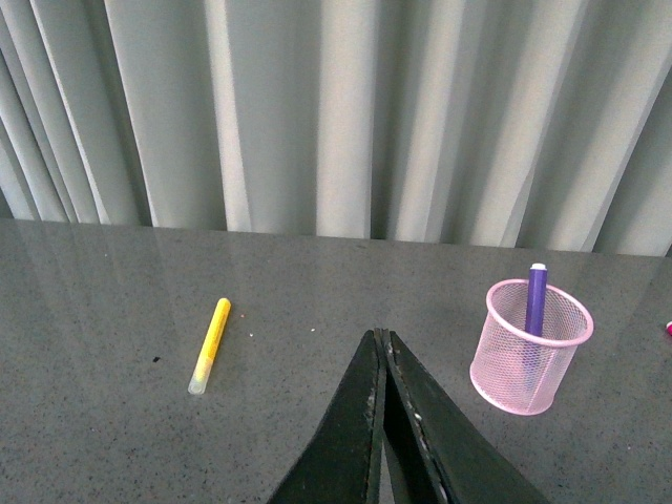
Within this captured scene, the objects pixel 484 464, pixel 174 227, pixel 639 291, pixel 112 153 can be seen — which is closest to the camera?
pixel 484 464

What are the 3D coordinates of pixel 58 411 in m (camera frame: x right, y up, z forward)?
(-0.251, -0.138, 0.375)

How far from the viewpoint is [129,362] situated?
1.400 ft

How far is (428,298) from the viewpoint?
54.5cm

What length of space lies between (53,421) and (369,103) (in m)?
0.50

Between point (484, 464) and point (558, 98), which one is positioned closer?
point (484, 464)

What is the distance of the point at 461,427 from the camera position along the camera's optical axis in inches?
2.65

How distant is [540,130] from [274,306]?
416 millimetres

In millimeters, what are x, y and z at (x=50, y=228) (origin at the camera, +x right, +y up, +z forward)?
(-462, 48, 673)

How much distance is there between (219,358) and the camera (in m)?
0.44

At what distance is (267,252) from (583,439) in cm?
44.9

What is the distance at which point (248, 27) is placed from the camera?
0.51 m

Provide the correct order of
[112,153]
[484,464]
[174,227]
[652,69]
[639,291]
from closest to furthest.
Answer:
[484,464] < [652,69] < [639,291] < [112,153] < [174,227]

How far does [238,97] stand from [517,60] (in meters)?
0.36

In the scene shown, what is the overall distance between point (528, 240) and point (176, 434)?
0.60 meters

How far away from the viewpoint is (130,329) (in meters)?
0.47

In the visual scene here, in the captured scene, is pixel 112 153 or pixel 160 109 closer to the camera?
pixel 160 109

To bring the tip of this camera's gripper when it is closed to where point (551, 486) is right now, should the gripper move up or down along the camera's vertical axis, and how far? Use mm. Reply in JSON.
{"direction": "down", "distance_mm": 161}

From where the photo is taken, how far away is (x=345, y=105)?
1.840 feet

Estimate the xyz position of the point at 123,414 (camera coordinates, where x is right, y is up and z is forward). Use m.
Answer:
(-0.191, -0.140, 0.373)

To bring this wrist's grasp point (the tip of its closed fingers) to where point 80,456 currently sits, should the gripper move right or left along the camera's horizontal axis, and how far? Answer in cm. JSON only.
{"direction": "left", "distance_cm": 21.7}

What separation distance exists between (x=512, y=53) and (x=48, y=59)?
599mm

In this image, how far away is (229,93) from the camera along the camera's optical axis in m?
0.56

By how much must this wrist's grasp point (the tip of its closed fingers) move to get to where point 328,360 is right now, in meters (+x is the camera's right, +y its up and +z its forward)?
(-0.017, -0.087, 0.340)

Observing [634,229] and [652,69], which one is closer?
[652,69]

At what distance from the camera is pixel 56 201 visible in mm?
673

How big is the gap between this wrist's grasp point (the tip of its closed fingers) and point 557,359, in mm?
308
